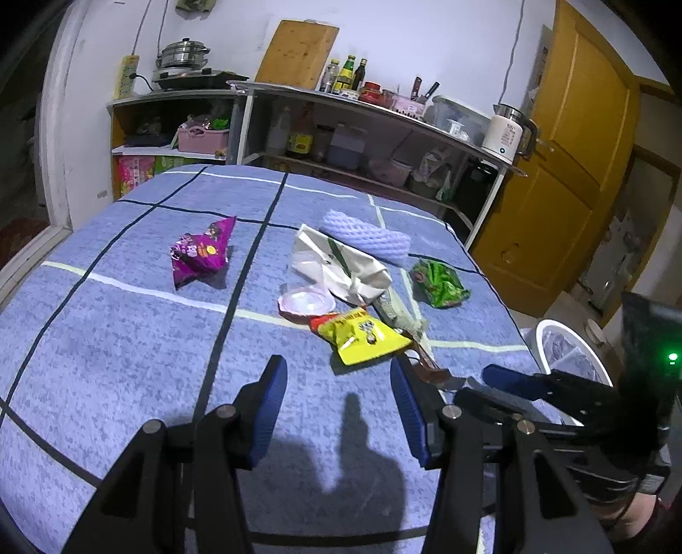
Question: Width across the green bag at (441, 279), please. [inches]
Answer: 1.9

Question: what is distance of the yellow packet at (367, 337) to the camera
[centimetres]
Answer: 17.7

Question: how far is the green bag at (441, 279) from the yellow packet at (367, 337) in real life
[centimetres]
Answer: 12.7

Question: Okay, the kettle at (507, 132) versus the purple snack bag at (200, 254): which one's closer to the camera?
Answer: purple snack bag

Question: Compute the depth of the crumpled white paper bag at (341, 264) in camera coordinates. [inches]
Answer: 9.2

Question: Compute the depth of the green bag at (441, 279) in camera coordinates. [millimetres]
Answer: 258

